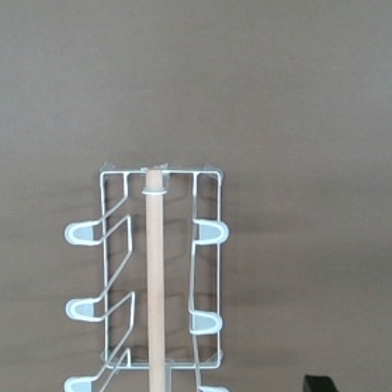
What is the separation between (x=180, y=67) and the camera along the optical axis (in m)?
0.60

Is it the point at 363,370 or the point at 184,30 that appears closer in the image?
the point at 184,30

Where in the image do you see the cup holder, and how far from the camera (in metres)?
(151, 303), 0.445 metres

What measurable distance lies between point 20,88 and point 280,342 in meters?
0.41

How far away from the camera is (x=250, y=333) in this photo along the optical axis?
0.64 m

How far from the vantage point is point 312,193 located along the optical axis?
2.028ft

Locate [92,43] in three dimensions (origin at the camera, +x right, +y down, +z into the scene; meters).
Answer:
(-0.114, -0.167, 0.591)

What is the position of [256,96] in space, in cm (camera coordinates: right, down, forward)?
(6.6, -10.9, 60.3)

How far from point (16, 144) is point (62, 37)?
0.420 feet

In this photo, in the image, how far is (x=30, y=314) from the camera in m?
0.62

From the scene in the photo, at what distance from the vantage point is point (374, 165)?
2.023ft

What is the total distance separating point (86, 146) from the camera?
604 mm

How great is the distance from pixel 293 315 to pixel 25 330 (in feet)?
1.02

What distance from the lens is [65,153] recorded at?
60.4 centimetres

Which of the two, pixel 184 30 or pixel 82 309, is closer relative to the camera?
pixel 82 309

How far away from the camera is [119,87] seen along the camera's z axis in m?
0.60

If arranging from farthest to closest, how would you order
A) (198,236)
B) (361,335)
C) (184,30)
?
(361,335) → (184,30) → (198,236)
